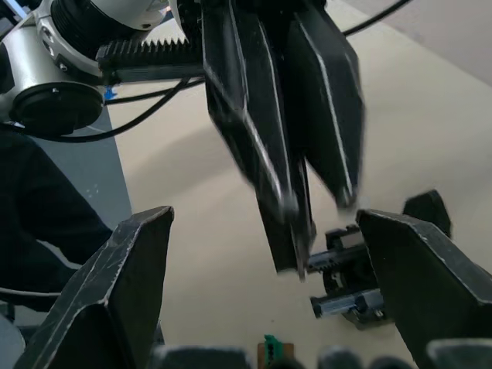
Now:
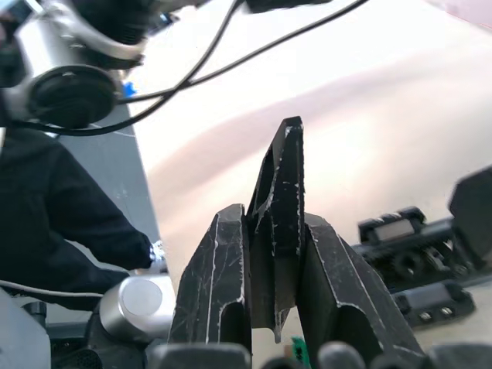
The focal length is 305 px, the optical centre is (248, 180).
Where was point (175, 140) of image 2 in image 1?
[156, 144]
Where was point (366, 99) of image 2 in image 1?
hidden
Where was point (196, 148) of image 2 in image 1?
[177, 153]
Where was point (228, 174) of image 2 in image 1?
[207, 180]
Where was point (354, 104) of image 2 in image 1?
hidden
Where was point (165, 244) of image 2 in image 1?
hidden
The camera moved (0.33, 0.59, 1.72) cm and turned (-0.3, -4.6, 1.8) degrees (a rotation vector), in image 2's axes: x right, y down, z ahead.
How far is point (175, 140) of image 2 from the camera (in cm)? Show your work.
Same point in image 1: (156, 144)
Lens distortion: small
Without the rotation = (156, 144) rotated by (0.3, 4.6, -1.8) degrees = (181, 146)
Shift in x = 181 - 175 = 6 px, too small to triangulate
Depth by eye ≈ 38.1 cm
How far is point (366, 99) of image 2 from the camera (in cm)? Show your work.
Same point in image 1: hidden, so can't triangulate
Depth by eye ≈ 30.9 cm
